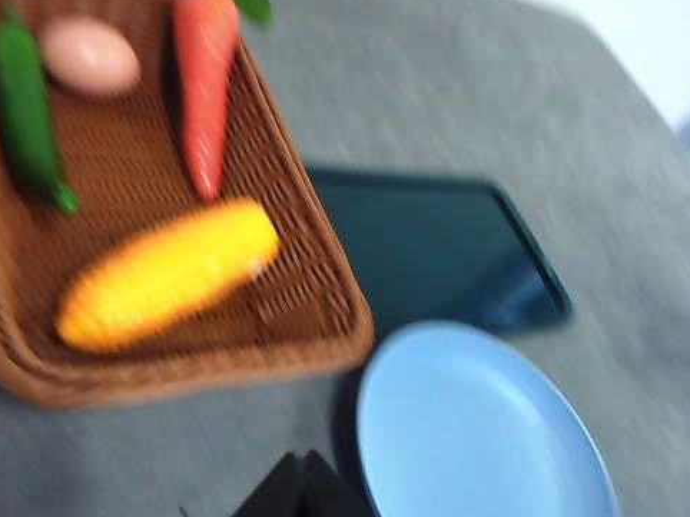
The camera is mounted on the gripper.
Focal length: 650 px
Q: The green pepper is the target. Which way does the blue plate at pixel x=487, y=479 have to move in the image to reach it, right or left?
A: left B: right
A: A
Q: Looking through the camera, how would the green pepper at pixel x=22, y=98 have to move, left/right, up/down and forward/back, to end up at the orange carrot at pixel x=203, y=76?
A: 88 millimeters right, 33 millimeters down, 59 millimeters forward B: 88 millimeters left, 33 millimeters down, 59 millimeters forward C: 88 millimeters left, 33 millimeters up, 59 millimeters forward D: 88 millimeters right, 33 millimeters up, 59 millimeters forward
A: D
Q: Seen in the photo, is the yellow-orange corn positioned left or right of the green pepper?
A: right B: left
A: A
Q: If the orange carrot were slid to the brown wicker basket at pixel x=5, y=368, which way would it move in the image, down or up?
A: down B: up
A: A
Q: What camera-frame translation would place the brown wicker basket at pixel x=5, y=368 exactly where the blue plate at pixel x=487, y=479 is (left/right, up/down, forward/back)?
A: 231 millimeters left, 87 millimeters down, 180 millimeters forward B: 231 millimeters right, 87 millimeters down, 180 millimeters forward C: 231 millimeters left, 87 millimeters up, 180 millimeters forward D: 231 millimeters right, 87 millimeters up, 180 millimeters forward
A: B
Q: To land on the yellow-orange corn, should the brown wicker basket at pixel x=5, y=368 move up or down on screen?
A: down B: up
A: B
